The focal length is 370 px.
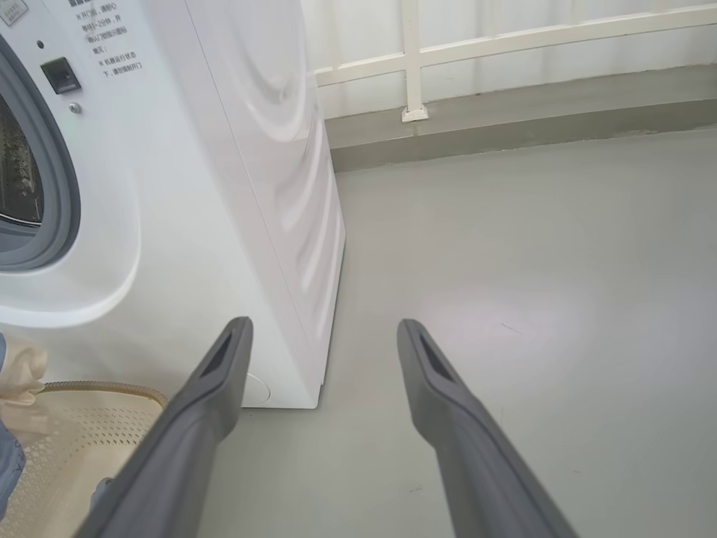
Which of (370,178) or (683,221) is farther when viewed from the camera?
(370,178)

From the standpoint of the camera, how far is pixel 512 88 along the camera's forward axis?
3.689 ft

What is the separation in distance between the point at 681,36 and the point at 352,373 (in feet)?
3.995

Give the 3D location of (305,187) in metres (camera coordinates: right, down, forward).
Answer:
(-0.069, -0.108, 0.488)

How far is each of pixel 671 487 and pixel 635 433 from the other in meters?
0.059

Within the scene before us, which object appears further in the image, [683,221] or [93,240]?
[683,221]

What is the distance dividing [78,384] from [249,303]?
0.971 feet

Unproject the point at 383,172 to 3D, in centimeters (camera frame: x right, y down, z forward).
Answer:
(6.8, -25.6, 100.5)

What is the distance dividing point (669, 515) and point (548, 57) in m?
1.112

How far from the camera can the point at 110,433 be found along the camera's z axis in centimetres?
45.9

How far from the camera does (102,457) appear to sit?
1.475 feet

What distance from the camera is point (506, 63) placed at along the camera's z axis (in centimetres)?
109.9

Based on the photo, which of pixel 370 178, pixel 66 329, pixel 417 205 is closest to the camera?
pixel 66 329

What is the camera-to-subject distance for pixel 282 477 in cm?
44.5

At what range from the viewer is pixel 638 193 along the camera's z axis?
758 millimetres

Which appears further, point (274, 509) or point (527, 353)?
point (527, 353)

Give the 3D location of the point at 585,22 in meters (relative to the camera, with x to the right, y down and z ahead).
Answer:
(0.538, -0.585, 0.917)

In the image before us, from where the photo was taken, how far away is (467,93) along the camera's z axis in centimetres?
116.2

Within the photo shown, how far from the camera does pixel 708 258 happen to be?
1.992 feet

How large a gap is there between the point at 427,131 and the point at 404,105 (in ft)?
0.600

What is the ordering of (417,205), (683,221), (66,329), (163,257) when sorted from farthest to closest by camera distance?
(417,205)
(683,221)
(66,329)
(163,257)

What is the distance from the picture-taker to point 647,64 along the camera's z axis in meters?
1.054

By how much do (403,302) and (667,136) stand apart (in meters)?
0.764
